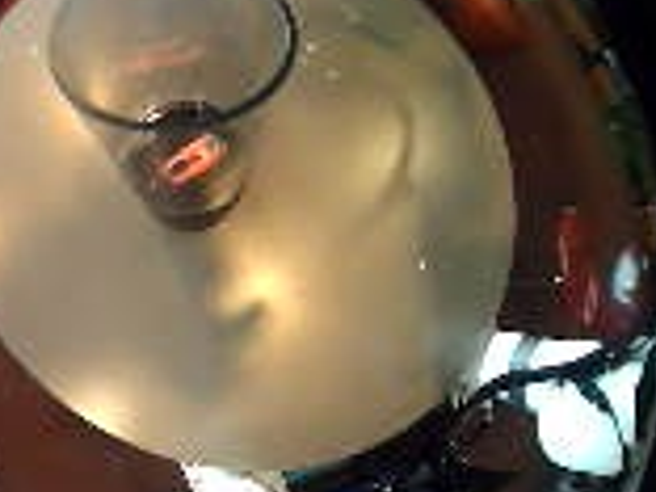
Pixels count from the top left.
[request] Distance, the surface at <220, 468> to the surface at <208, 246>?
[1] 72.7 inches
[2] 20.9 inches
[3] 38.9 inches
[4] 11.2 inches
[reply] [4]
[request] What is the depth value of the surface at <271, 86>?
[1] 5.0 inches
[2] 10.0 inches
[reply] [1]
[request] Along the viewing direction, how far away is the surface at <220, 468>?
[1] 13.3 inches
[2] 5.1 inches
[3] 21.4 inches
[4] 8.2 inches
[reply] [1]
[request] Of the surface at <136, 397> and the surface at <69, 86>, which is a longer way from the camera?
[1] the surface at <136, 397>
[2] the surface at <69, 86>
[reply] [1]
[request] quick q: the surface at <111, 300> under 5 inches from the cam?
[1] No
[2] Yes
[reply] [1]
